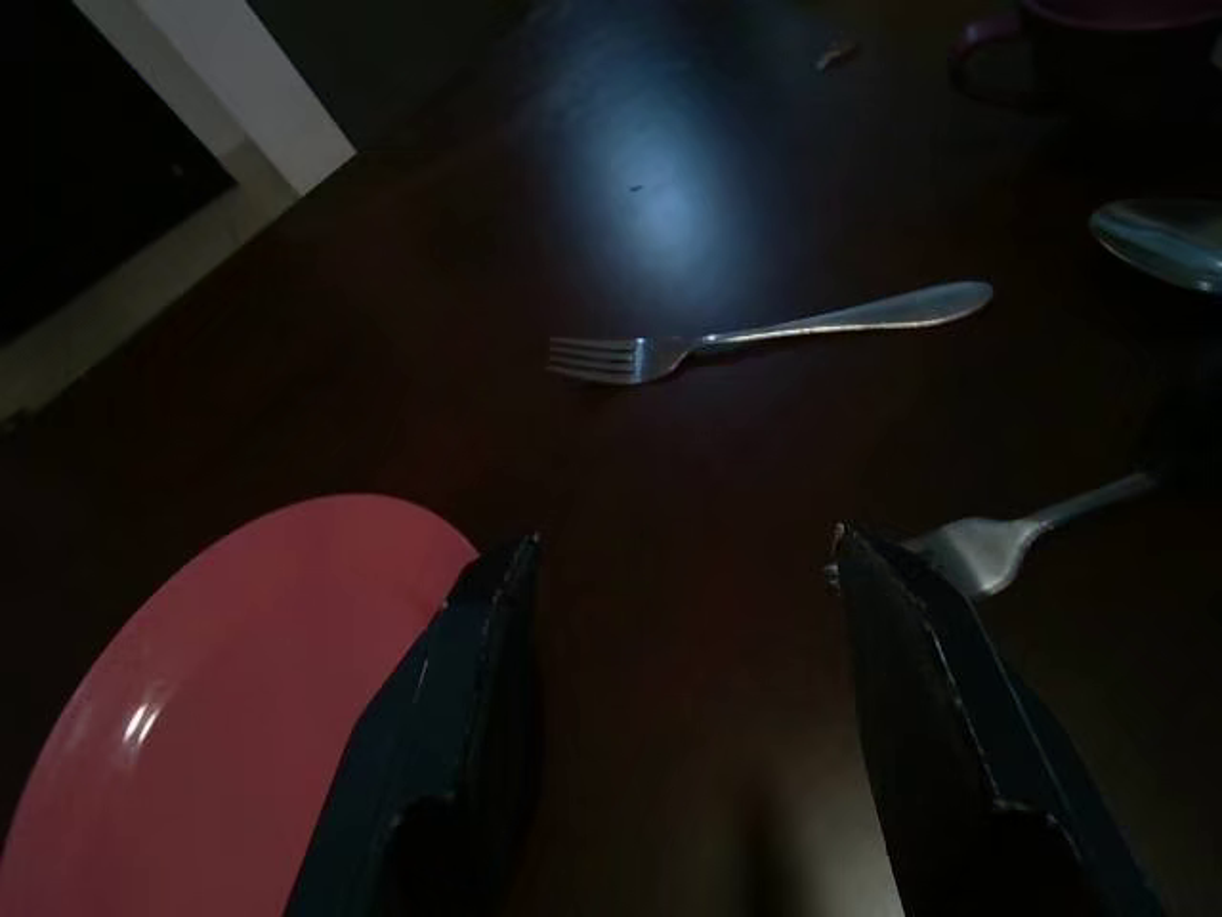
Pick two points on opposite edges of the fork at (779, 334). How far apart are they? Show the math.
Real span ≈ 17.2 cm
Endpoints: (547, 367), (980, 307)
Apparent span = √((980 − 547)² + (367 − 307)²) = 437 px
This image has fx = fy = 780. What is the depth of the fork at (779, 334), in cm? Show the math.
Distance from the camera = focal length × real span / apparent span = 780 × 17.2 / 437 = 30.7 cm
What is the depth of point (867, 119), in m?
0.35
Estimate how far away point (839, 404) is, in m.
0.27
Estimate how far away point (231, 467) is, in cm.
38.7
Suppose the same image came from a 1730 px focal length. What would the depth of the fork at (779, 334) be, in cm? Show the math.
Distance from the camera = focal length × real span / apparent span = 1730 × 17.2 / 437 = 68.1 cm
